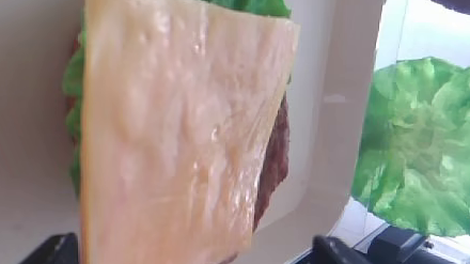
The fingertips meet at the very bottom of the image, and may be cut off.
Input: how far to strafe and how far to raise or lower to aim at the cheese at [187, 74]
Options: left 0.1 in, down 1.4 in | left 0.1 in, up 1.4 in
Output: left 0.1 in, up 1.4 in
